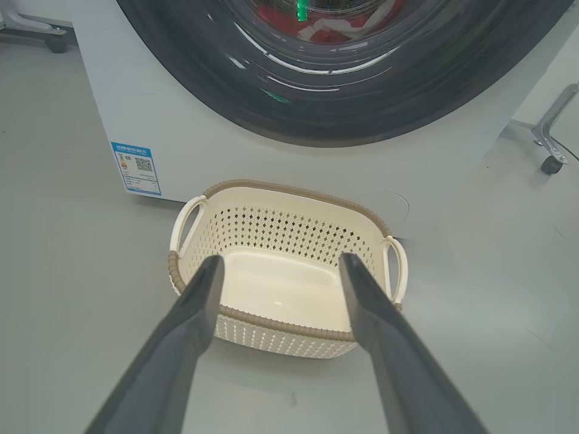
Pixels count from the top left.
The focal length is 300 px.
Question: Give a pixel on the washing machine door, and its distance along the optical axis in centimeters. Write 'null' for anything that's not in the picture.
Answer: (x=336, y=115), 38 cm

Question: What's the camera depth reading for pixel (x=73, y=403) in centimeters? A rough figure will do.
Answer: 33 cm.

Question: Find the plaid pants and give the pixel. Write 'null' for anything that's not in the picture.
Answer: null

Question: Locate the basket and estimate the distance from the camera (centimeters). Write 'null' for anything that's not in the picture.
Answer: (x=277, y=187), 46 cm

